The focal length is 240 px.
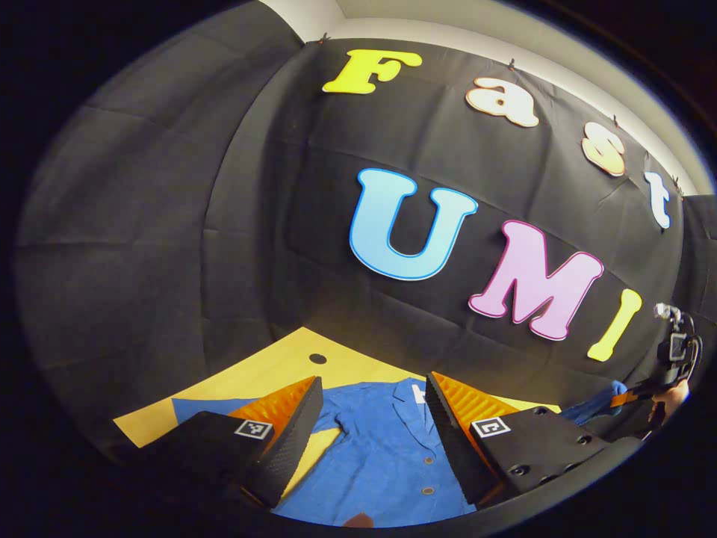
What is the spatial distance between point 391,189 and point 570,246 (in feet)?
1.771

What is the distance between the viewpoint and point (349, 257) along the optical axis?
701 millimetres

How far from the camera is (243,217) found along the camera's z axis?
0.734m

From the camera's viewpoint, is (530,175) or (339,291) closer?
(530,175)

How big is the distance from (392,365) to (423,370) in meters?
0.110

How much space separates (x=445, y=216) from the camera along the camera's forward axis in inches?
22.56

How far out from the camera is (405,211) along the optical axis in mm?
609

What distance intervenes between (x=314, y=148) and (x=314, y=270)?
44.7 cm

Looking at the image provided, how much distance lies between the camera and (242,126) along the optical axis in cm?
59.3

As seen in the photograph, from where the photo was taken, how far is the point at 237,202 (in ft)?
2.308

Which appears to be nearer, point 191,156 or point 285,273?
point 191,156

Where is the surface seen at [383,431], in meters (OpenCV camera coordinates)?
(0.052, 0.423, 0.427)

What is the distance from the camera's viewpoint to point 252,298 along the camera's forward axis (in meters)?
0.855

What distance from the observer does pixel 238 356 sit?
34.02 inches

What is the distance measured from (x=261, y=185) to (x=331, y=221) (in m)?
0.304

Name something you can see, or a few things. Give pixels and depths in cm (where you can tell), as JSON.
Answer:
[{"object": "blue sleeve", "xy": [599, 403]}, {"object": "shirt", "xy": [379, 456]}, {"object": "black cloth wall", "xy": [207, 224], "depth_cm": 66.2}]

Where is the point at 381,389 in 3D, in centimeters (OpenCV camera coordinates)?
(6.0, 38.2, 58.7)

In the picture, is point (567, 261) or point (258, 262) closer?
point (567, 261)
